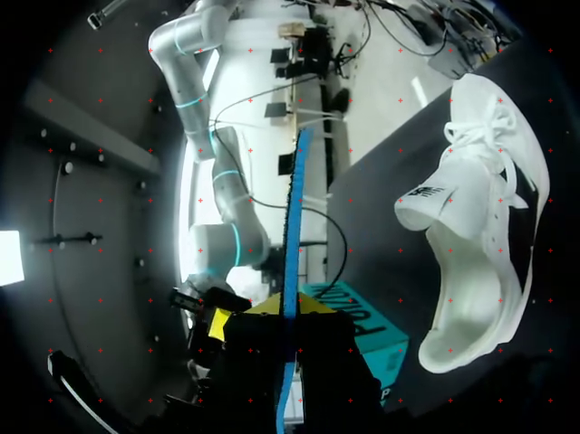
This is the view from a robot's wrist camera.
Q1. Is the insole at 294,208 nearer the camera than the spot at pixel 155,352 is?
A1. yes

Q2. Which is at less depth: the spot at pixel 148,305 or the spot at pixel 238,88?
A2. spot at pixel 148,305

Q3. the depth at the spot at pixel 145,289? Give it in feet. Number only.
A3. 7.8

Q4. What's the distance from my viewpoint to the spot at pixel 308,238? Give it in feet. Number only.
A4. 10.3

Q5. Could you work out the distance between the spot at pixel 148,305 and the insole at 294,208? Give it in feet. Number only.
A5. 11.9

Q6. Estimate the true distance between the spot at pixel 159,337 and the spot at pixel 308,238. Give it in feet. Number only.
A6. 11.1

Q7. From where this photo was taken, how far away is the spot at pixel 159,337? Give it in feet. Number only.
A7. 8.1

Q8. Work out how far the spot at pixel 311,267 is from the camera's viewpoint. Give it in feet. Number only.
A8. 10.3

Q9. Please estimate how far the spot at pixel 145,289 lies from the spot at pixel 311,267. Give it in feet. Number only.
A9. 9.6

